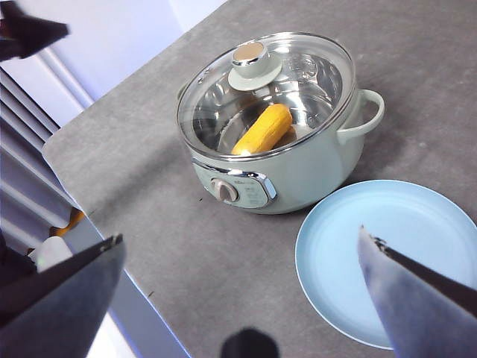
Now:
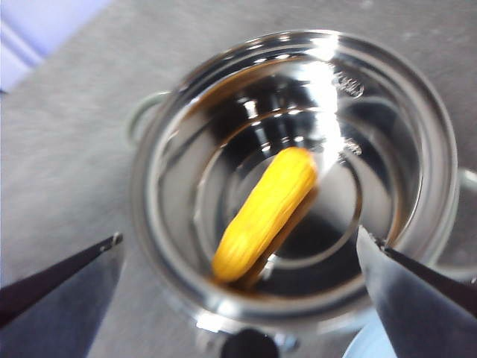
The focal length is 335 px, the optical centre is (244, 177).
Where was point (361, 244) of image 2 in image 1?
on the gripper
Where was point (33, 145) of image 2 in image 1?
[107, 138]
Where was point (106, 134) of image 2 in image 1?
[159, 127]
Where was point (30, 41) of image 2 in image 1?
[95, 97]
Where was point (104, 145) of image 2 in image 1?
[157, 133]
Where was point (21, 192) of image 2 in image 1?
[98, 165]
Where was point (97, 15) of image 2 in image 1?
[155, 61]
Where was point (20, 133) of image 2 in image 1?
[98, 132]
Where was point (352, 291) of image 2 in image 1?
[297, 140]
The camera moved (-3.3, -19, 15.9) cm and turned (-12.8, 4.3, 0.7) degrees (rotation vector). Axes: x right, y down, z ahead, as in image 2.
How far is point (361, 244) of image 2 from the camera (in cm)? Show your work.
Same point in image 1: it moves with the camera, so can't triangulate
Estimated depth ≈ 13.0 cm
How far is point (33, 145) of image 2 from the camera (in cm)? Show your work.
Same point in image 1: (107, 138)
Lens distortion: small
Corrected for the turn = (107, 138) rotated by (12.8, -4.3, -0.7) degrees = (67, 58)
Parallax in y = 58 − 145 = -87 px
Pixels from centre = 58 − 177 = -119 px
Depth = (focal length × move down − pixels from centre × move ahead) / parallax = (335 × (-19) − (-119) × 15.9) / (-87) = (-6365 − (-1892.1)) / (-87) = -4472.9 / (-87) = 51.4 cm
